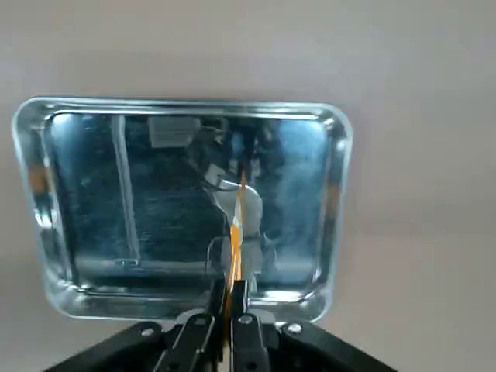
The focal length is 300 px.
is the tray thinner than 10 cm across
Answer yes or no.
no
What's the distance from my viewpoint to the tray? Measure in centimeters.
26.8 cm
